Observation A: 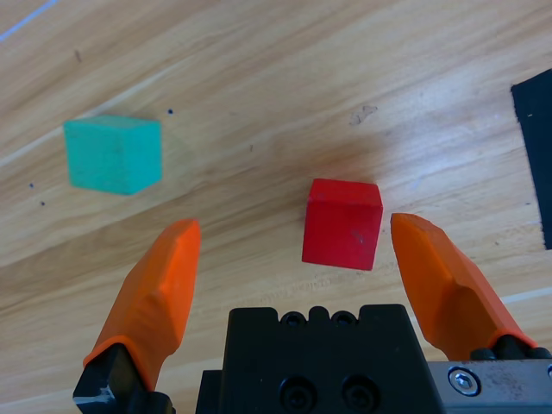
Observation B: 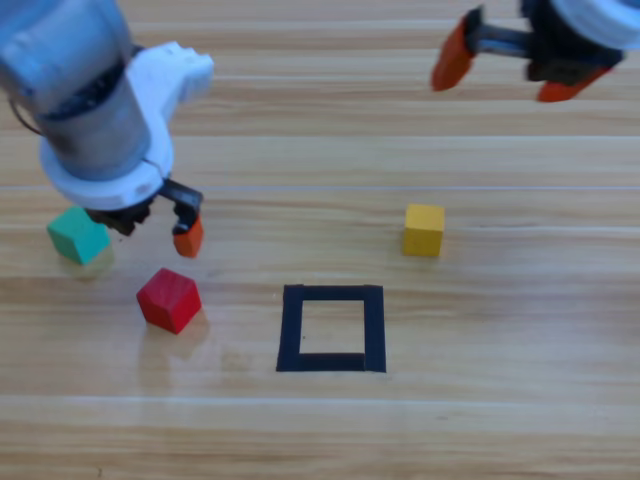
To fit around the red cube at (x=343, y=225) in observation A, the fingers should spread 40 mm.
